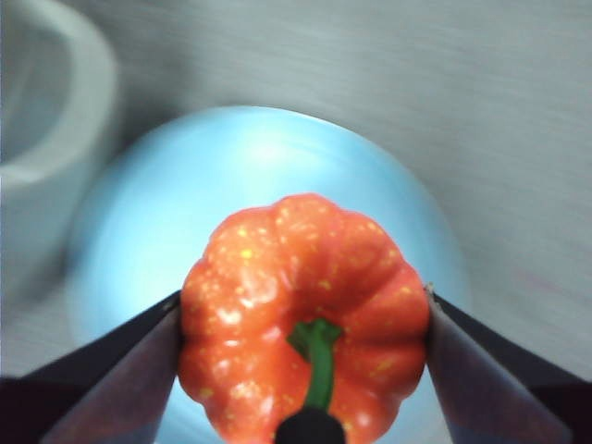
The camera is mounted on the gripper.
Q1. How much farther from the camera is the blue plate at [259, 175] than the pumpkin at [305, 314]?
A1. 15.0 centimeters

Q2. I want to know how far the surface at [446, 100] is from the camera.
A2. 29.3 centimeters

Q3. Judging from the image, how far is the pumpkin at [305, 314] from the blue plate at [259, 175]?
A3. 16.2 centimeters

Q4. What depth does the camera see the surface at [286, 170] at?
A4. 26.2 centimeters

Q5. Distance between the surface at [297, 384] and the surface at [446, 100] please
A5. 24.7 centimeters

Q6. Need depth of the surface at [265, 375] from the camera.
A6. 10.6 centimeters

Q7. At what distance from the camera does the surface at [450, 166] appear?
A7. 28.2 centimeters

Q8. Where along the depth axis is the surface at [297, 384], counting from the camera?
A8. 10.7 centimeters

